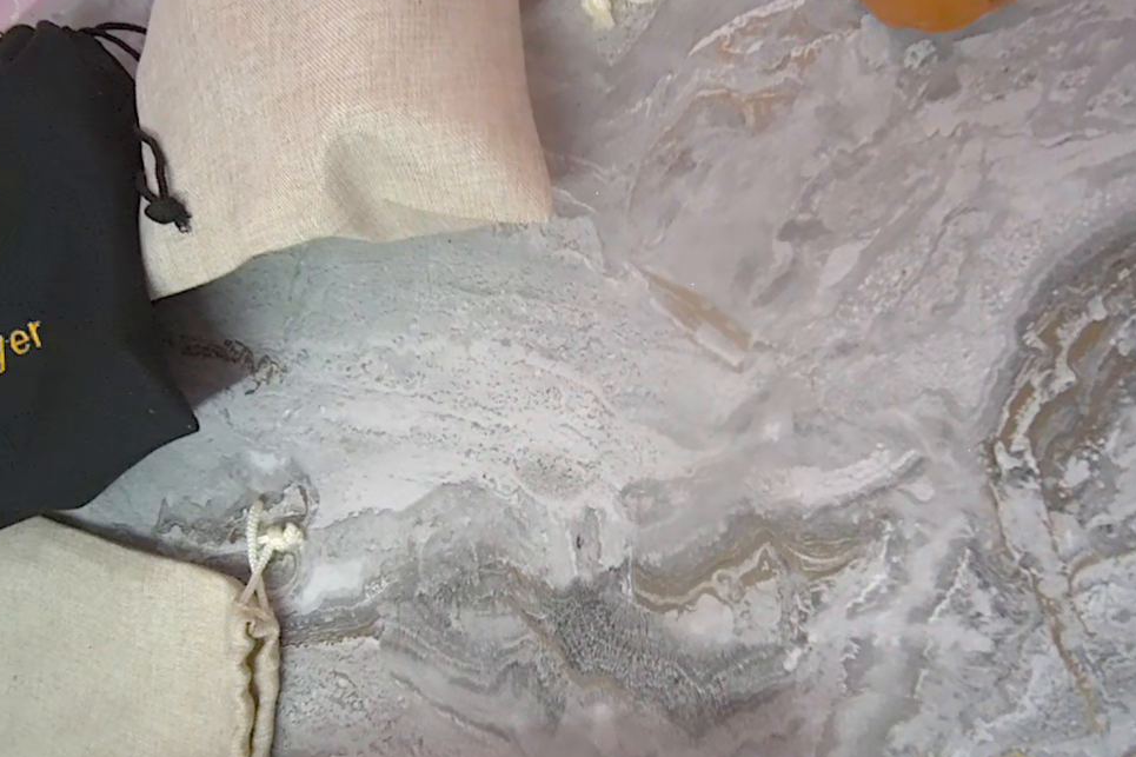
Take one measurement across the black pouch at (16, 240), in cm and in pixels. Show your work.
True size ≈ 21.2 cm
Edge pixels: (3, 34), (35, 514)
Size in the image = √((35 − 3)² + (514 − 34)²) = 481 px
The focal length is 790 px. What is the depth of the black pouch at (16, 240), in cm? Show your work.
Distance = focal length × true size ÷ size in the image = 790 × 21.2 ÷ 481 = 34.8 cm
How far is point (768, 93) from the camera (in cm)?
27.1
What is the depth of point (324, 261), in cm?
35.1
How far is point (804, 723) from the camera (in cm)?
25.3
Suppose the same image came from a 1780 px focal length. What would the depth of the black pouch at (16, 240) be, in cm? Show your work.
Distance = focal length × true size ÷ size in the image = 1780 × 21.2 ÷ 481 = 78.5 cm
